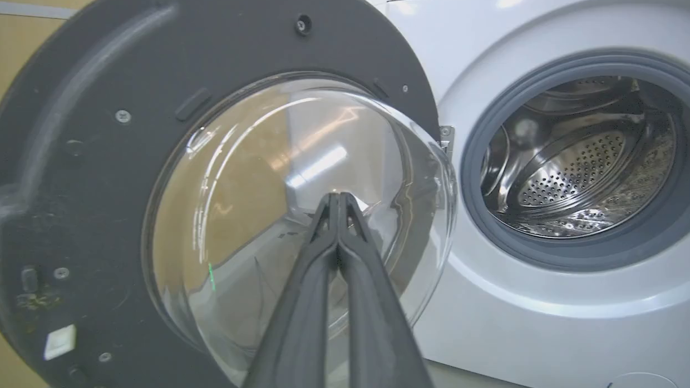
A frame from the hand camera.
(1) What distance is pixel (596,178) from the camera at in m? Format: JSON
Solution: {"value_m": 0.623}
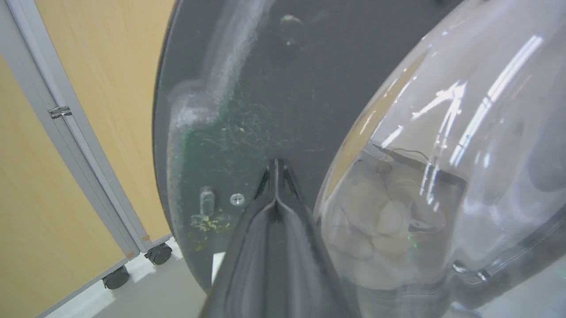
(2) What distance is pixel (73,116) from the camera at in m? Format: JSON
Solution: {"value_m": 0.401}
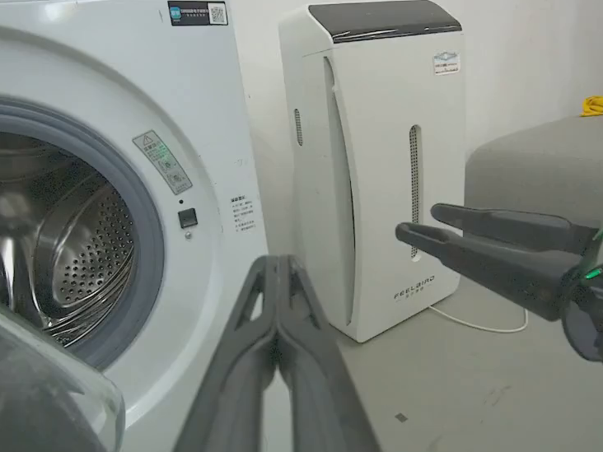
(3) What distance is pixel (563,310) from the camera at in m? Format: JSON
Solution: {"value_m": 0.162}
